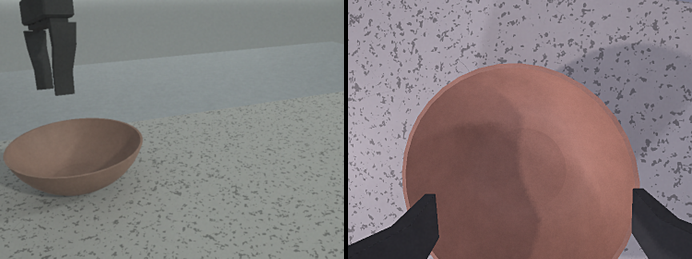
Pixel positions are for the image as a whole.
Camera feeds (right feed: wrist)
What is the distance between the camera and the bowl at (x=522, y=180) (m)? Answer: 0.239 m
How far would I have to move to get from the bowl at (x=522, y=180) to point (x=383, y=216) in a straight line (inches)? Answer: 5.9 in
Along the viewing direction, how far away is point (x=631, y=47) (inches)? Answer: 8.3 in
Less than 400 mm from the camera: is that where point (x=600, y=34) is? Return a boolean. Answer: True
